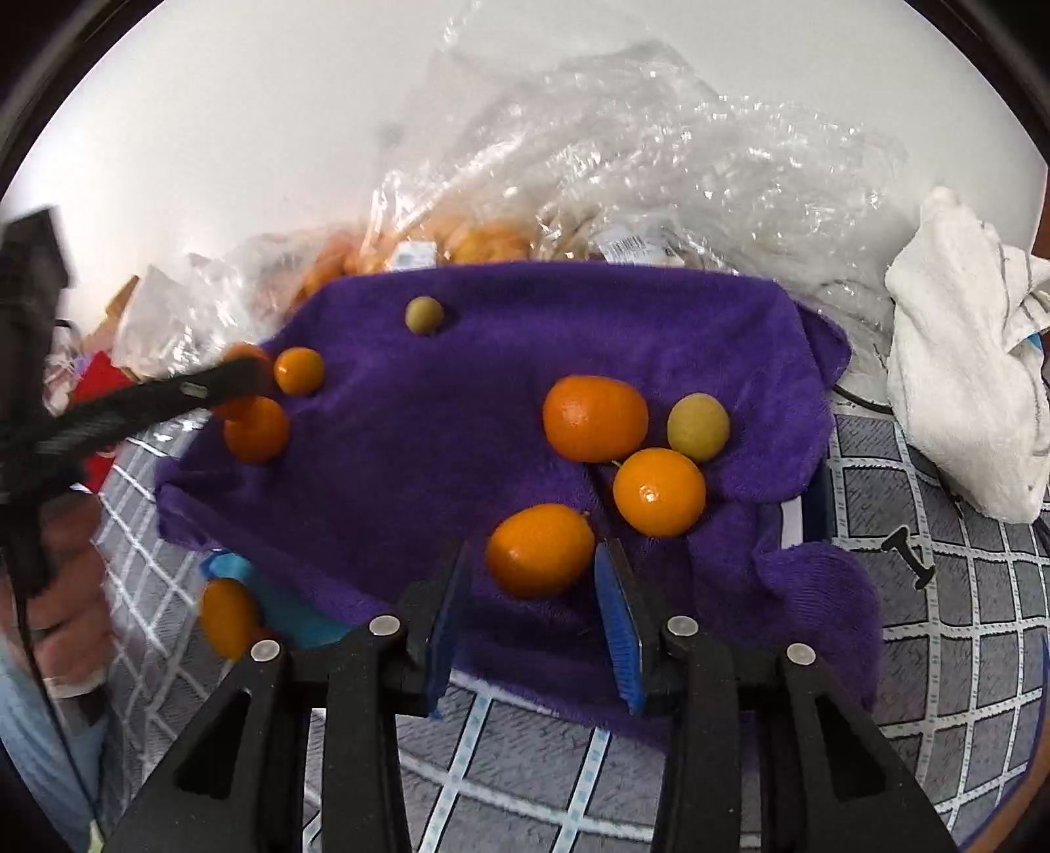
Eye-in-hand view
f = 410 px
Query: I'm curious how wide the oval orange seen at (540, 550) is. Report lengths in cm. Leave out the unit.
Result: 3.3
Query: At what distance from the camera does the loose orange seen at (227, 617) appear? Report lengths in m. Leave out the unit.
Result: 0.131
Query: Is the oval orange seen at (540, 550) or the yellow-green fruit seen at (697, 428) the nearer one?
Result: oval orange
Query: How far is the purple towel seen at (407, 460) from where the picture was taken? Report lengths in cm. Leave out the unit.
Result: 19.1
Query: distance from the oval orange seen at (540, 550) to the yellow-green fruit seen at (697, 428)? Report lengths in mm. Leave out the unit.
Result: 78
